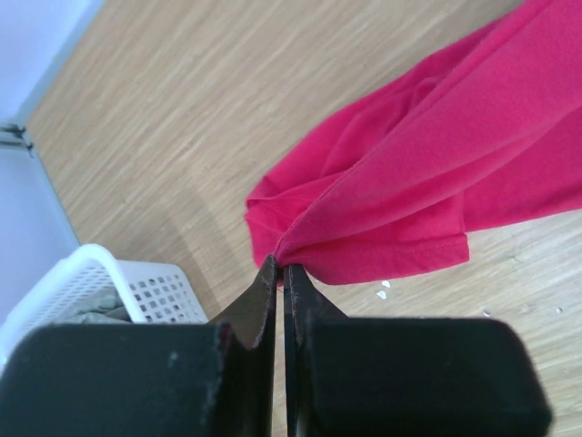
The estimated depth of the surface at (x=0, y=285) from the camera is 18 inches.
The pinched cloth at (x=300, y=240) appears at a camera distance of 6 inches.
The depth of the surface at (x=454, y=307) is 11 inches.
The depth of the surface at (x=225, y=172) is 14 inches.
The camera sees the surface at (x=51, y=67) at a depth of 19 inches.
